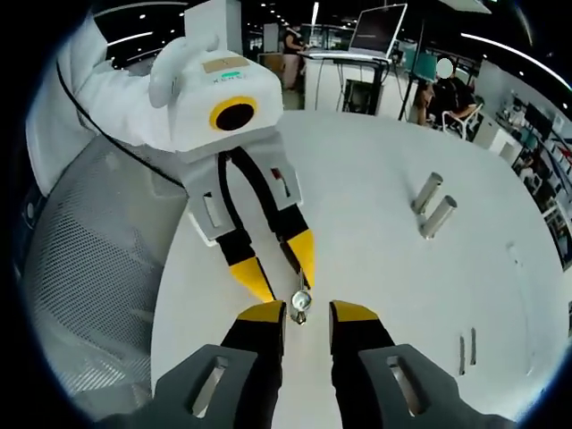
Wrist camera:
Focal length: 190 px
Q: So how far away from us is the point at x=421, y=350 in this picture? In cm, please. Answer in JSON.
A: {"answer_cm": 12.7}
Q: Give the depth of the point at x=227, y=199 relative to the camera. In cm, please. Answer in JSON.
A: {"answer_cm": 12.7}
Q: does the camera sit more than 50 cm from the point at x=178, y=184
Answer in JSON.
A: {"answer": false}
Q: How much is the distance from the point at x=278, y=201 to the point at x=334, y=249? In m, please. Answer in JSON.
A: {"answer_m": 0.098}
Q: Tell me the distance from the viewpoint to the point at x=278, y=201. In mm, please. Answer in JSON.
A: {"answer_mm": 138}
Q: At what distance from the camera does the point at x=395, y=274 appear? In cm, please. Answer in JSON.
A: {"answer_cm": 18.4}
